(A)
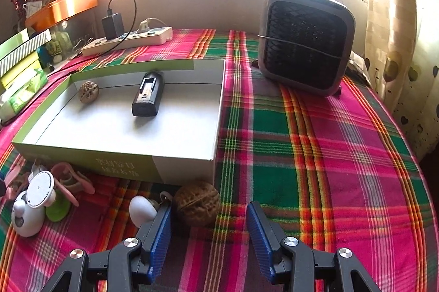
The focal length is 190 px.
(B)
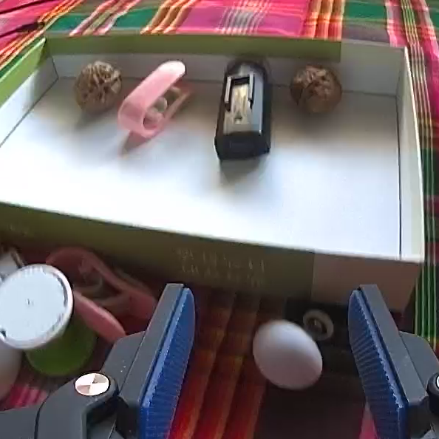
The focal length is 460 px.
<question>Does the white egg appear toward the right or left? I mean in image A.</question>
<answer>left</answer>
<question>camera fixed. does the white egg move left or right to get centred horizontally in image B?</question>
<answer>left</answer>
